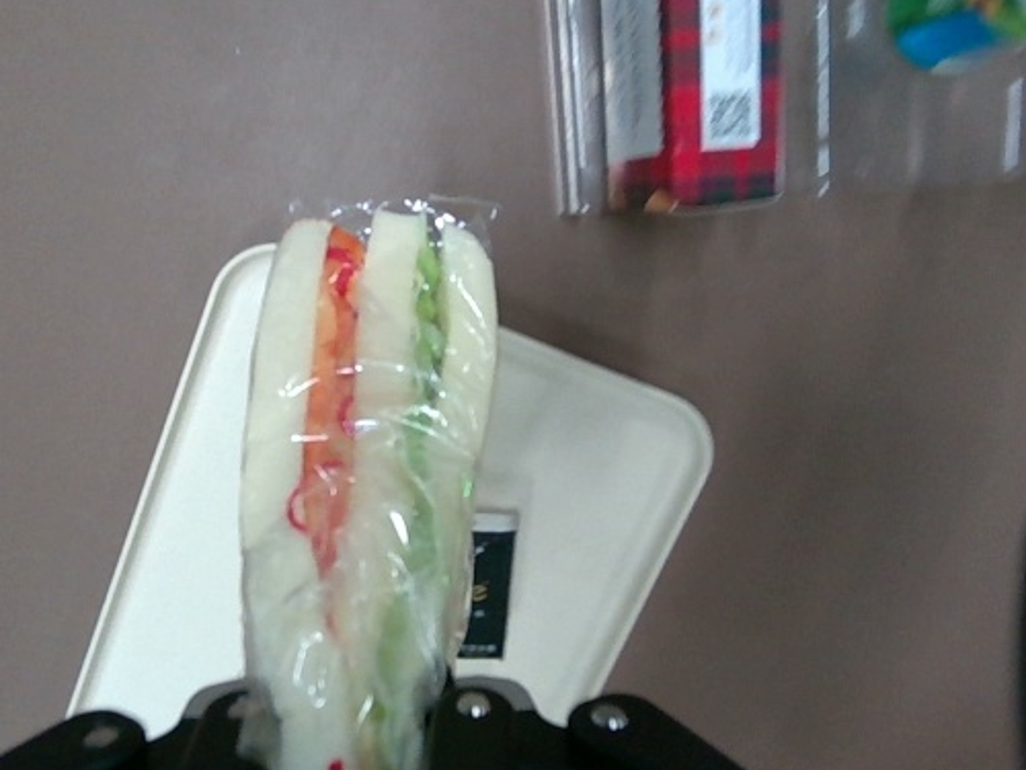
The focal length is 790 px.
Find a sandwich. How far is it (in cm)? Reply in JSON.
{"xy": [364, 508], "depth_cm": 14.1}
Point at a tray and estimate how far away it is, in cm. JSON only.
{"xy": [596, 487], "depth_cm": 41.1}
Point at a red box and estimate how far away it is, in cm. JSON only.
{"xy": [692, 35], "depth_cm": 26.3}
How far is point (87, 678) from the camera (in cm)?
43.4
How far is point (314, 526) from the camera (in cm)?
14.0
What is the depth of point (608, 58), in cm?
32.9
